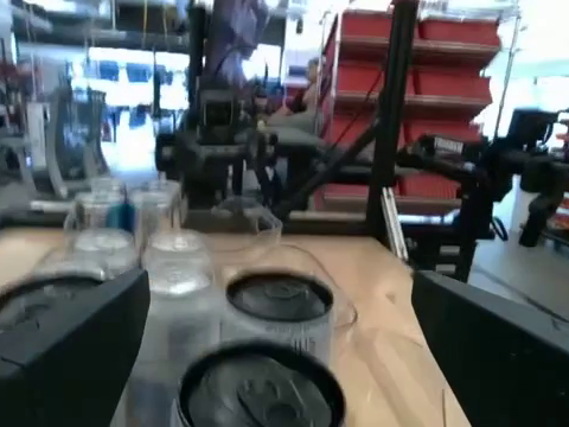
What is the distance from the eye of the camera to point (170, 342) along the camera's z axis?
25.0 cm

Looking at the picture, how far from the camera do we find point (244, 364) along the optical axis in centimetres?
14.4

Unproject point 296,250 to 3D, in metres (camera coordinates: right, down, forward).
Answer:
(0.021, 0.070, 0.717)

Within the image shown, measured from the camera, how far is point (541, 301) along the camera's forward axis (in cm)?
254.1

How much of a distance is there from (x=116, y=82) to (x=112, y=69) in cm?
13.5

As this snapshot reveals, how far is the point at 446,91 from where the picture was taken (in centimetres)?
275.0

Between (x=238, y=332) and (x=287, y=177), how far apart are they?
47.16 inches

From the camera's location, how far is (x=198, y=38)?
1.148 meters

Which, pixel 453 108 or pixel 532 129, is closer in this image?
pixel 532 129

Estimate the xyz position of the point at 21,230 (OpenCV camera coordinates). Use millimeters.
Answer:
(-498, 32, 687)

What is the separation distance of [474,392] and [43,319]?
91 millimetres

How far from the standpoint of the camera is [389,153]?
0.781 metres

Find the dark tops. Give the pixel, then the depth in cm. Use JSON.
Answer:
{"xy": [276, 301], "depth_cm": 18.7}

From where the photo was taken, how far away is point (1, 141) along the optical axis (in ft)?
12.784

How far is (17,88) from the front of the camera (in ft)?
13.046

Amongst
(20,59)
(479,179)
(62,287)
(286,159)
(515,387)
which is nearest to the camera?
(515,387)

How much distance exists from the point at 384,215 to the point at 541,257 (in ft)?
10.887

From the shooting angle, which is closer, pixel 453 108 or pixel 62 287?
pixel 62 287
